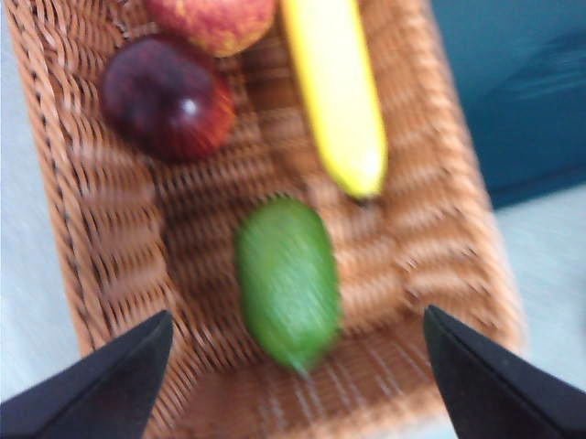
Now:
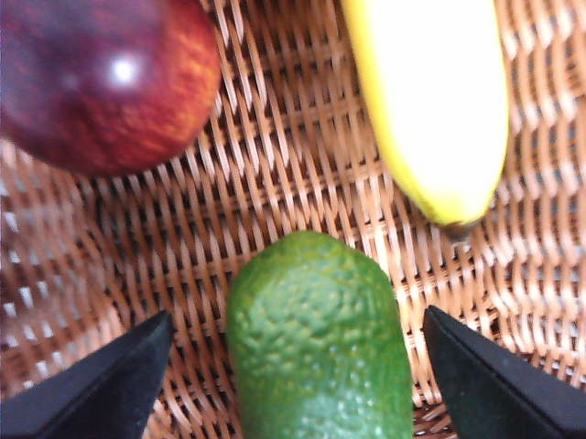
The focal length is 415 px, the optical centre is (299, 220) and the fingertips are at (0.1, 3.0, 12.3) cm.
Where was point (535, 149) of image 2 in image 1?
[402, 162]
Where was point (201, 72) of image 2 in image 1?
[227, 110]
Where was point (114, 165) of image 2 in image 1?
[183, 155]
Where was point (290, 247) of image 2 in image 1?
[273, 204]
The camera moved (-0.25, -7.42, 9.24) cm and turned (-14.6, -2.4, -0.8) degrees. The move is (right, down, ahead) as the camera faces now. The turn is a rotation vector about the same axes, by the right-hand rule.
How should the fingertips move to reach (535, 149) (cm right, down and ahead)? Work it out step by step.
In image 1: (402, 162)
Lens distortion: small
With the camera's turn undone = (402, 162) rotated by (14.6, 2.4, 0.8) degrees = (431, 48)
Disparity in x = 431 − 535 = -104 px
Pixels from centre = 431 − 299 = 132 px
Depth = (focal length × move right − pixels from centre × move ahead) / disparity = (415 × (-0.25) − 132 × 9.24) / (-104) = (-103.75 − 1219.68) / (-104) = -1323.43 / (-104) = 12.7 cm
Right of the camera = (x − centre x) × depth / focal length = (535 − 299) × 12.7 / 415 = 7.2 cm
Down from the camera = (y − centre y) × depth / focal length = (149 − 220) × 12.7 / 415 = -2.2 cm
Offset = (right, down, depth) − fingertips = (7.2, -2.2, 12.7) − (0.1, 3.0, 12.3) = (7.1, -5.2, 0.4) cm
Between the fingers? no
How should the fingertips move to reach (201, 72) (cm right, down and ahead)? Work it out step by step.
In image 1: (227, 110)
Lens distortion: small
With the camera's turn undone = (227, 110) rotated by (14.6, 2.4, 0.8) degrees = (240, -14)
Disparity in y = -14 − 72 = -86 px
Pixels from centre = -14 − 220 = -234 px
Depth = (focal length × move down − pixels from centre × move ahead) / disparity = (415 × (-7.42) − (-234) × 9.24) / (-86) = (-3079.3 − (-2162.16)) / (-86) = -917.14 / (-86) = 10.7 cm
Right of the camera = (x − centre x) × depth / focal length = (201 − 299) × 10.7 / 415 = -2.5 cm
Down from the camera = (y − centre y) × depth / focal length = (72 − 220) × 10.7 / 415 = -3.8 cm
Offset = (right, down, depth) − fingertips = (-2.5, -3.8, 10.7) − (0.1, 3.0, 12.3) = (-2.6, -6.8, -1.6) cm
Between the fingers? no
